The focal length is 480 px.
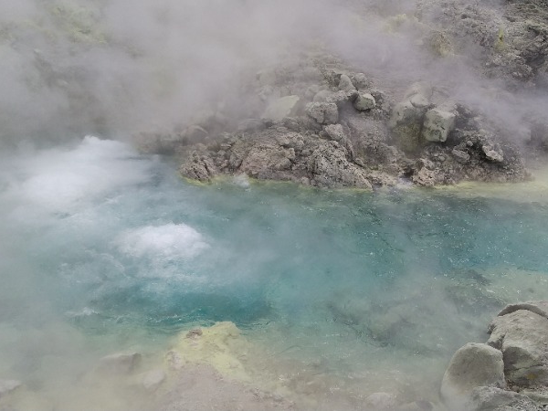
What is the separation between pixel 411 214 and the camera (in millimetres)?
8796

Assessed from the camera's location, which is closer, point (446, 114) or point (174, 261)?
point (174, 261)

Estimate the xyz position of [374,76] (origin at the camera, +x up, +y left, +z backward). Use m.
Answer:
(3.20, -2.50, -11.74)

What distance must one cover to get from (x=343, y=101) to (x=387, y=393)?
272 inches

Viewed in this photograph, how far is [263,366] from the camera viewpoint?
17.7 feet

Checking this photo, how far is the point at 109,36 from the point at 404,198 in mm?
8630

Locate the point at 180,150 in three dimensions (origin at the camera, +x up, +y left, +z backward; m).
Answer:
(1.19, 2.02, -10.36)

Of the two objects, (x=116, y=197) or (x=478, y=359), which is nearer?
(x=478, y=359)

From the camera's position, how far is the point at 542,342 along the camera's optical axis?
526 centimetres

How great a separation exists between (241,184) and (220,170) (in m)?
0.66

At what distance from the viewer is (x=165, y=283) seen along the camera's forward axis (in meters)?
6.61

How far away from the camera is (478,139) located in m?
10.4

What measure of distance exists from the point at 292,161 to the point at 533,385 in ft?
19.9

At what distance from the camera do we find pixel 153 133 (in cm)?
1045

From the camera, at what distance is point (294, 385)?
5129mm

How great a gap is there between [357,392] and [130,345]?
264 cm

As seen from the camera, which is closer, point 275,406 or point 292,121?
point 275,406

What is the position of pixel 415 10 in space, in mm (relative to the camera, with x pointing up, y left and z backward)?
(5854, -4234, -14180)

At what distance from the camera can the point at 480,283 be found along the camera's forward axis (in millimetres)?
7009

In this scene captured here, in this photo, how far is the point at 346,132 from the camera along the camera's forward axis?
10.3m

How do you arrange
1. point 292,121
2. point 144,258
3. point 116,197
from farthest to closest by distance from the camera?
1. point 292,121
2. point 116,197
3. point 144,258

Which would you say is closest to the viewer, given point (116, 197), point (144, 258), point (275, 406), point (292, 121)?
point (275, 406)

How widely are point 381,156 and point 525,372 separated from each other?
6.01 metres
